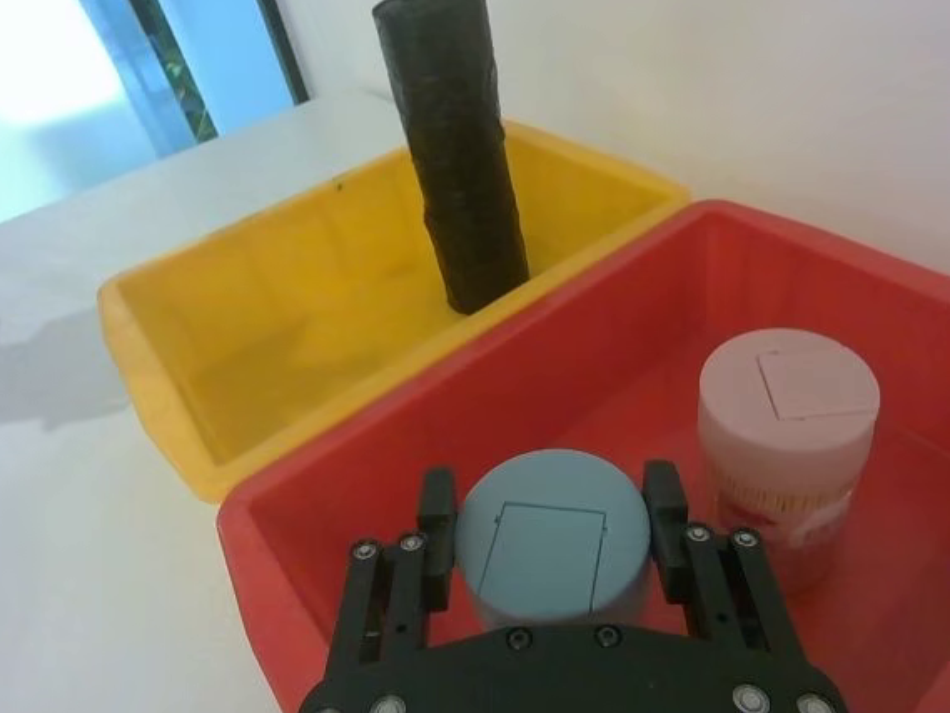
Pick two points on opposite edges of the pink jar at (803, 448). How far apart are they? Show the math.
Physical size ≈ 4.6 cm
Edge pixels: (698, 422), (865, 464)
Size in the image = √((865 - 698)² + (464 - 422)²) = 172 px
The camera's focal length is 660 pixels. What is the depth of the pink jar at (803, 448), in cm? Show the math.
Distance from the camera = focal length × physical size / size in the image = 660 × 4.6 / 172 = 17.7 cm
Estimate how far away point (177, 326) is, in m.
0.34
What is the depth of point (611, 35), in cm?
38.2
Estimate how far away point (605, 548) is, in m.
0.17
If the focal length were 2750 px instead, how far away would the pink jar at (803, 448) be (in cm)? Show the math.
Distance from the camera = focal length × physical size / size in the image = 2750 × 4.6 / 172 = 73.5 cm
